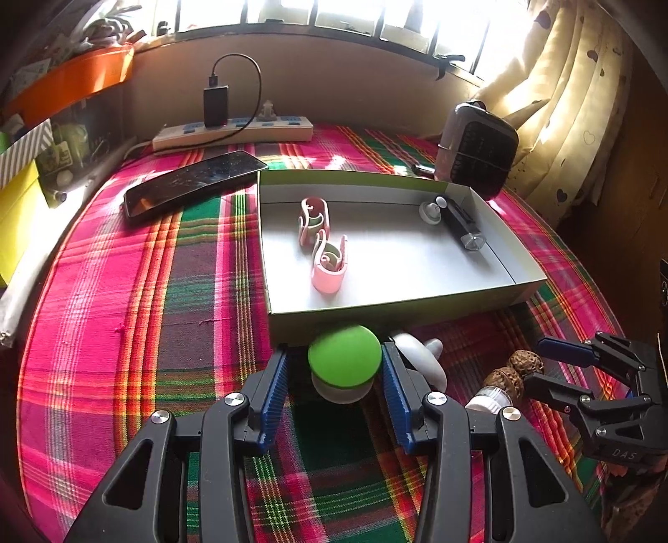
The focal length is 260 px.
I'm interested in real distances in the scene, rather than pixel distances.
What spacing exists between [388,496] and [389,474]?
12 mm

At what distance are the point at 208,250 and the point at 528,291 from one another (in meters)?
0.272

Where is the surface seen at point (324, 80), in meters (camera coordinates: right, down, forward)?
(-0.020, -0.414, 0.405)

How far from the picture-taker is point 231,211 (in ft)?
0.704

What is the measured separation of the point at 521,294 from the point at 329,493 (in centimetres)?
20.9

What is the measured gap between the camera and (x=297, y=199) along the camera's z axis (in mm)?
228

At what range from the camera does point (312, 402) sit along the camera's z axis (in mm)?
125

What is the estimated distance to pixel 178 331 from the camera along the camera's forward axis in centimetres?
13.5

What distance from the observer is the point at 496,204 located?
1.151 ft

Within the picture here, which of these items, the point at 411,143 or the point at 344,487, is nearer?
the point at 344,487

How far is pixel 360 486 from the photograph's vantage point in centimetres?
9.8

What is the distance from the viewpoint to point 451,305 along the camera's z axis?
0.497 ft

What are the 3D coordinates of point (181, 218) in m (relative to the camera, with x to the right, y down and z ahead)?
(-0.137, -0.059, 0.198)

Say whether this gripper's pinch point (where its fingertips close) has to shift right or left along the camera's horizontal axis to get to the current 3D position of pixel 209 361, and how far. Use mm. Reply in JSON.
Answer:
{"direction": "left", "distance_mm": 69}

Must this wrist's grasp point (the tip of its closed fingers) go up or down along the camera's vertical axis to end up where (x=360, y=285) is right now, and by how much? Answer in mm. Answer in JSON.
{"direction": "up", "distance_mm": 34}

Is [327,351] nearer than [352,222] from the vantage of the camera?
Yes

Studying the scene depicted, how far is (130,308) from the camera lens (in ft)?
0.443

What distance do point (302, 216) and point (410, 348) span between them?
133 millimetres

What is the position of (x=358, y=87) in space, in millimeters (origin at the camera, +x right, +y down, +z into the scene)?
(53, -415, 428)

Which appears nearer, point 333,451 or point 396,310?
point 333,451

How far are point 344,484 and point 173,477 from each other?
0.278 feet

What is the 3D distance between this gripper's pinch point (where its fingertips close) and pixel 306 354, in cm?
2.0

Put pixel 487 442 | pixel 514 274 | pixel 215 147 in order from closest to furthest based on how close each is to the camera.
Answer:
pixel 487 442
pixel 514 274
pixel 215 147

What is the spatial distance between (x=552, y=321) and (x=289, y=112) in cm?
56.7

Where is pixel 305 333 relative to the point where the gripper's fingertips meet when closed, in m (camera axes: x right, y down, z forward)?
(-0.014, -0.009, 0.001)

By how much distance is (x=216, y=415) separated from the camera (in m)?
0.068

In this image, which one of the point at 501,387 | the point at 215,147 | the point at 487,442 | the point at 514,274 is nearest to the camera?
the point at 487,442
